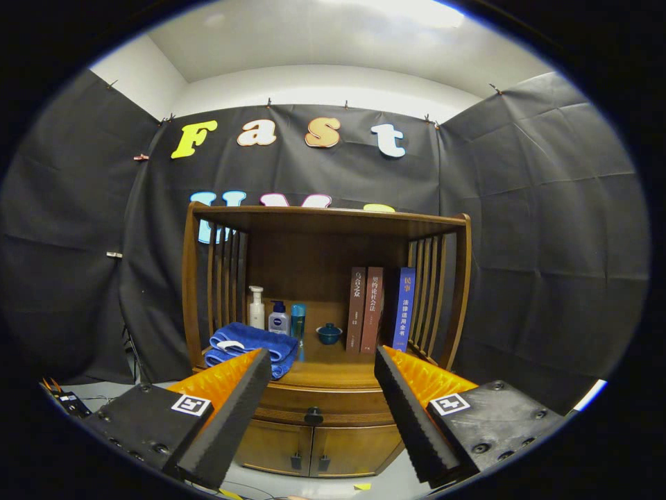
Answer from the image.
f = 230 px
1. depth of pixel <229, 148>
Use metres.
approx. 1.108 metres
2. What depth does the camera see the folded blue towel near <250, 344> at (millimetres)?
approx. 430 millimetres
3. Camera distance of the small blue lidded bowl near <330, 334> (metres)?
approx. 0.583 metres
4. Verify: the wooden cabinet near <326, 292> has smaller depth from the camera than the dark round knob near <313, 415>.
nope
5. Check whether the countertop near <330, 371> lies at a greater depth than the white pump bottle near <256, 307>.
nope
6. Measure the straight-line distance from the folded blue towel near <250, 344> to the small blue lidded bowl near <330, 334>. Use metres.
approx. 0.234 metres
